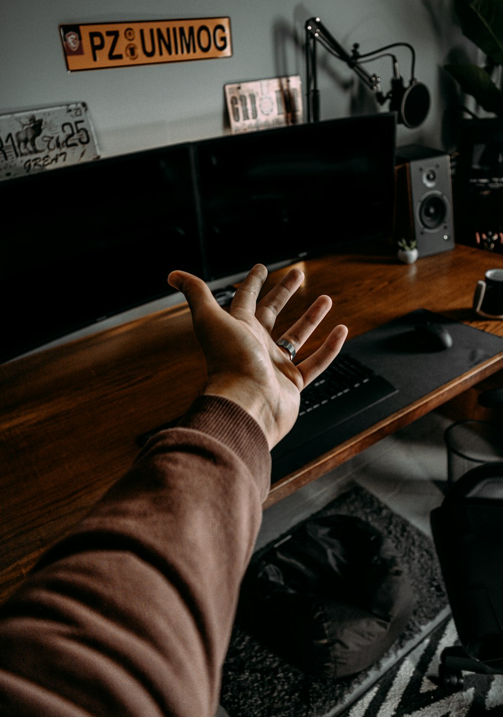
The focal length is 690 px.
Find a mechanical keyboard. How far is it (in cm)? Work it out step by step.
Position in the image: (321, 411)
Endpoints: (138, 444), (386, 379)
Apparent size = √((386 - 138)² + (444 - 379)²) = 256 px
Physical size ≈ 41.0 cm
Depth = focal length · physical size / apparent size = 690 · 41.0 / 256 = 110.5 cm
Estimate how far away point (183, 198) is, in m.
1.260
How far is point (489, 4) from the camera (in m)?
1.625
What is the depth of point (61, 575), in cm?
60.7
